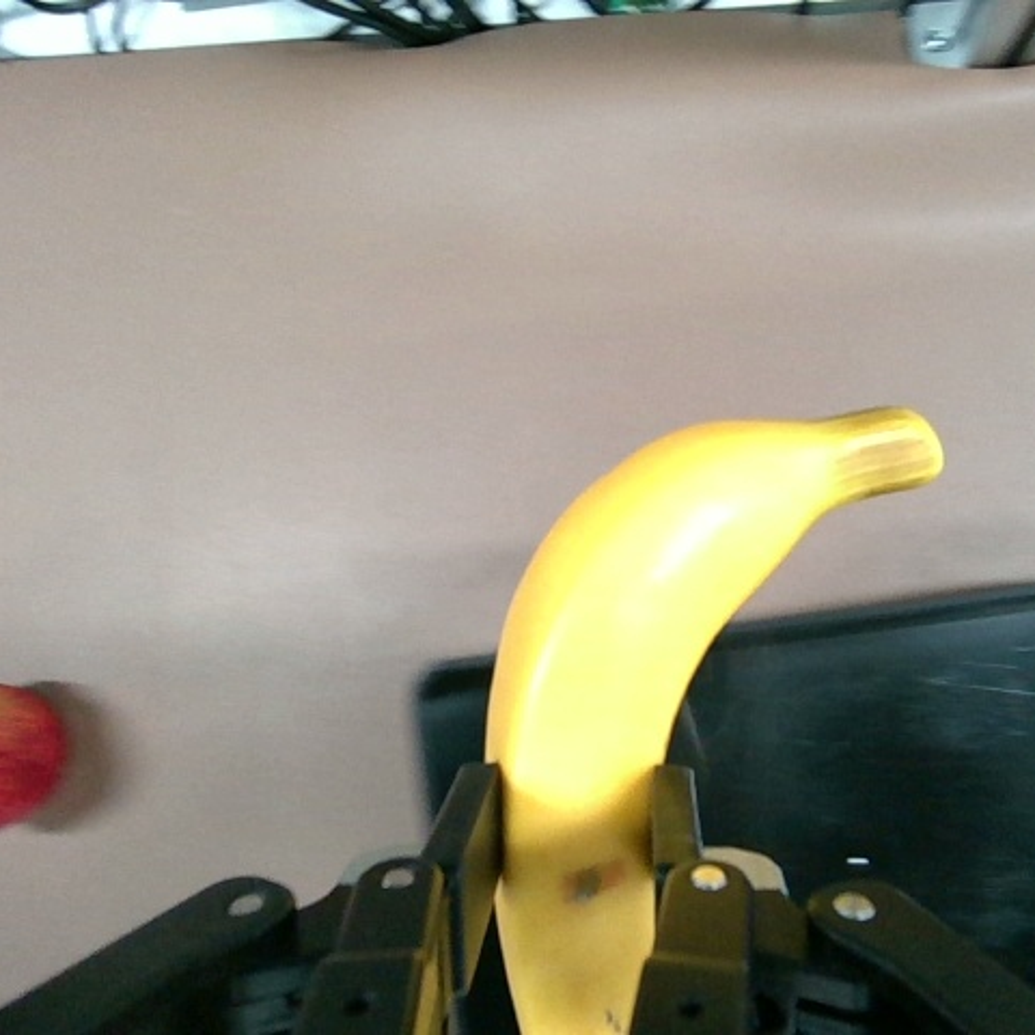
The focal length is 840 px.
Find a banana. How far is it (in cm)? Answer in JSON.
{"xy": [665, 548], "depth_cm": 15.3}
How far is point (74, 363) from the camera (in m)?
0.426
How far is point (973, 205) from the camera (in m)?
0.395
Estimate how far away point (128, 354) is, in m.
0.424
